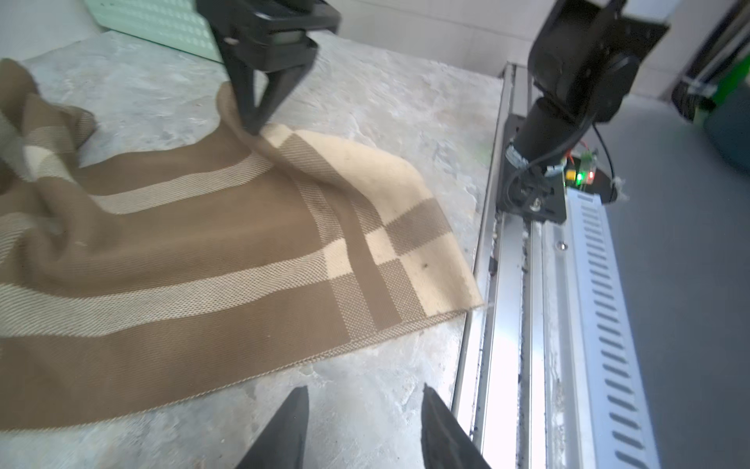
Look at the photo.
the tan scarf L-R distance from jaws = Left: 0.124 m
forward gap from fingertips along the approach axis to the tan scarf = 0.119 m
